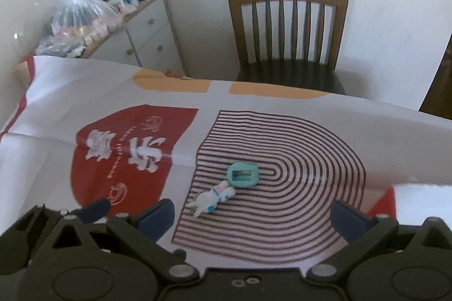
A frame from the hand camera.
Straight-line distance, the teal plastic toy at <241, 175> to the plastic bag at <85, 17>: 71.7 centimeters.
The teal plastic toy at <241, 175> and the plastic bag at <85, 17> differ in depth, and the closer of them is the teal plastic toy.
To grasp the teal plastic toy at <241, 175>, the gripper must open about 3.7 centimeters.
